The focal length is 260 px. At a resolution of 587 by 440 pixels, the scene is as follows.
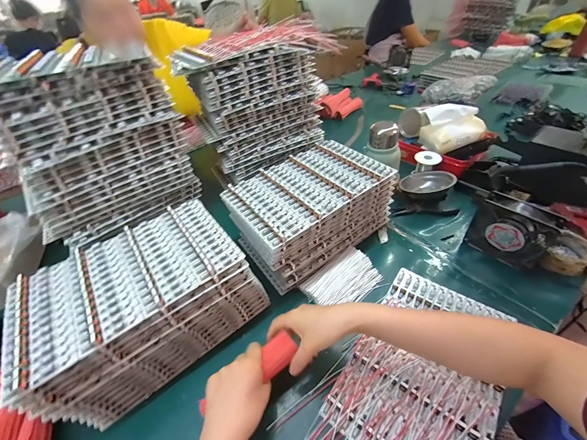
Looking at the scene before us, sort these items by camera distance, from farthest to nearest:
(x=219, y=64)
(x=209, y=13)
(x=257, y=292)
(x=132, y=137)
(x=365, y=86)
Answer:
(x=209, y=13) → (x=365, y=86) → (x=219, y=64) → (x=132, y=137) → (x=257, y=292)

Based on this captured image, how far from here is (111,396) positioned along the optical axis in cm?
37.4

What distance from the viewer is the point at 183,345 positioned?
1.355ft

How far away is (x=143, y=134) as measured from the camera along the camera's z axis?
54.8 cm

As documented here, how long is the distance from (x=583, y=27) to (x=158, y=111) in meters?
2.216

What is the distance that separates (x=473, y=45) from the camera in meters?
1.591

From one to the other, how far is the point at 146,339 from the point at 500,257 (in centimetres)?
63.5

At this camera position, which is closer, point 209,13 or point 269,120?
point 269,120

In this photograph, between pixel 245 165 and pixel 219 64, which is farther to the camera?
pixel 245 165

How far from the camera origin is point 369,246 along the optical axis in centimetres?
57.0

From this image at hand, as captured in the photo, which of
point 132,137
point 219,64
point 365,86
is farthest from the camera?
point 365,86

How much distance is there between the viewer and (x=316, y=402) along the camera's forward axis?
390 millimetres

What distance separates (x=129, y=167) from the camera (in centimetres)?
55.6

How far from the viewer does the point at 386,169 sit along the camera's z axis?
20.43 inches

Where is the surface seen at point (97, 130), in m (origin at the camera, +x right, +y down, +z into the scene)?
(-0.374, -0.171, 0.508)

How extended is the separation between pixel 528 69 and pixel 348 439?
5.887 ft

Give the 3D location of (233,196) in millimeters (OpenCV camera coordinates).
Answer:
(-114, -45, 500)

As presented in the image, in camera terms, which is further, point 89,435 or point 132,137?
point 132,137

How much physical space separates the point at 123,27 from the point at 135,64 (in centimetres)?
53.3

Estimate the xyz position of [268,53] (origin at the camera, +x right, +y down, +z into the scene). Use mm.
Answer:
(-57, -391, 614)

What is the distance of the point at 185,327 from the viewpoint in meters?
0.388

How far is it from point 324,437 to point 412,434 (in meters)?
0.116

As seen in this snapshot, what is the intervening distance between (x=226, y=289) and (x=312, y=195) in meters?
0.217
